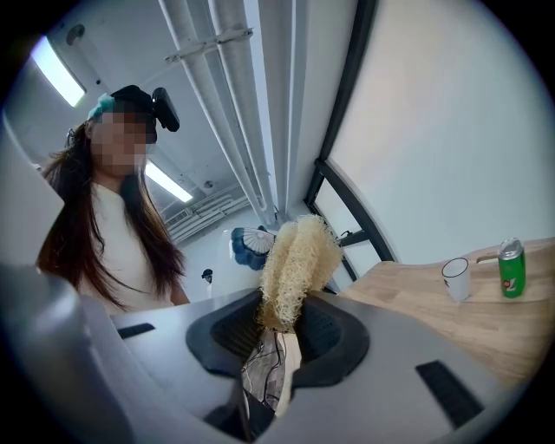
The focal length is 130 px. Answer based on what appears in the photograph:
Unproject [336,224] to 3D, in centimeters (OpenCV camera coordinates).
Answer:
(75.1, 0.9, 164.0)

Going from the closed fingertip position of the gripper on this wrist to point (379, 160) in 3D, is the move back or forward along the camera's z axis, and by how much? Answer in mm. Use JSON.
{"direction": "forward", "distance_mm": 588}

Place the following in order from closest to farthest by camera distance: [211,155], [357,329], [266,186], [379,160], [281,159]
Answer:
[357,329]
[379,160]
[281,159]
[266,186]
[211,155]

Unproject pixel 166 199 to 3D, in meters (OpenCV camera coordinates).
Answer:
(-2.362, -0.500, 2.267)

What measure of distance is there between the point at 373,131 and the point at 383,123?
9.4cm

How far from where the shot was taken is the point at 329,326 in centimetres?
6.2

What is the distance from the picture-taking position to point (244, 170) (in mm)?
1213

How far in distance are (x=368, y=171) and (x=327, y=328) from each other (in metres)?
1.10

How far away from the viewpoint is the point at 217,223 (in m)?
3.09

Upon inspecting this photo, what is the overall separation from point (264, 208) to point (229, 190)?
1.16 metres

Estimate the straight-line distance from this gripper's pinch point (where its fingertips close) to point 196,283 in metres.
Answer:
3.55

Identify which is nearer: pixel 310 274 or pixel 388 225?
pixel 310 274

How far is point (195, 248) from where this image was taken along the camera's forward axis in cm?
294.3

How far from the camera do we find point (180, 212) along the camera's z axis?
2.69 meters

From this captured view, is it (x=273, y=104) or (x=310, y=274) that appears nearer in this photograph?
(x=310, y=274)

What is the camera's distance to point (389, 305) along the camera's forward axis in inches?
13.42

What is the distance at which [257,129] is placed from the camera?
0.86m

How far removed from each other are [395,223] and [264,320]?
113.5 centimetres

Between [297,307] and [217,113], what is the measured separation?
99.4 cm

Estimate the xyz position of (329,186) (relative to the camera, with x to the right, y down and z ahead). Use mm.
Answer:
(556, -414, 1368)

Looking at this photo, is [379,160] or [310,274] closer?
[310,274]

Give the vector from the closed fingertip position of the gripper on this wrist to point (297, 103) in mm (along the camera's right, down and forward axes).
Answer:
(125, -790, 531)

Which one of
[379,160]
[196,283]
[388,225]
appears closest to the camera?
[379,160]

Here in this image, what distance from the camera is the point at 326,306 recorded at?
0.07 metres

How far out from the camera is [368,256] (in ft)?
3.95

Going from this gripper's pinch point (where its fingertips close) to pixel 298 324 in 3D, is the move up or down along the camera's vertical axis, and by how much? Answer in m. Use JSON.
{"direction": "down", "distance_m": 0.029}

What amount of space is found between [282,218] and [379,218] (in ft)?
6.73
